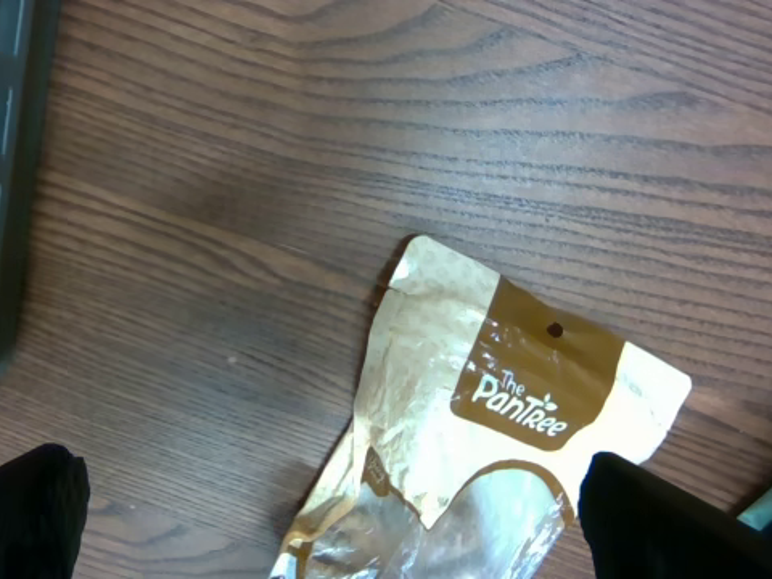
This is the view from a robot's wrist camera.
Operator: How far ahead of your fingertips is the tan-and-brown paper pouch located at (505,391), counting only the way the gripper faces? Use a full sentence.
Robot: The approach-axis offset between the TCP and the tan-and-brown paper pouch located at (505,391) is 4.5 inches.
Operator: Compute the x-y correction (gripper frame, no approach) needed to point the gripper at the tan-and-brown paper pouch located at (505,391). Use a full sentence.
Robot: To line the gripper up with the tan-and-brown paper pouch located at (505,391) in its own frame, it should move 3.1 inches right and 2.6 inches down.
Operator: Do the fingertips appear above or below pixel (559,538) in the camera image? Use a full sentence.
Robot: The fingertips appear above pixel (559,538) in the camera image.
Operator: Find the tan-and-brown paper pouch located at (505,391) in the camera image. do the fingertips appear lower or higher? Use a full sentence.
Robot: The fingertips are lower in the camera image.
